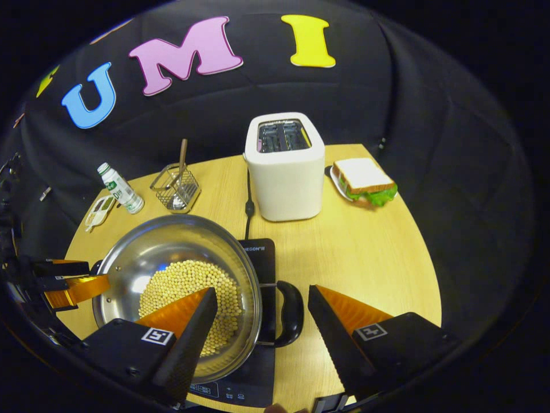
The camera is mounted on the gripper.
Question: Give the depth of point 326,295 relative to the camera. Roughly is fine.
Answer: Depth: 120 mm.

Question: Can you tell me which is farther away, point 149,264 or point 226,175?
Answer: Looks like point 226,175.

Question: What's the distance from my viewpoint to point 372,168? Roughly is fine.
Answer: Roughly 357 mm.

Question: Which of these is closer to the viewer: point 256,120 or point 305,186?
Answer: Closer: point 305,186

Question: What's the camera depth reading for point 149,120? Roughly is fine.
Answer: Maybe 505 mm.

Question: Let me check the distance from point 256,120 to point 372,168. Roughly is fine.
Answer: It comes to 283 mm.

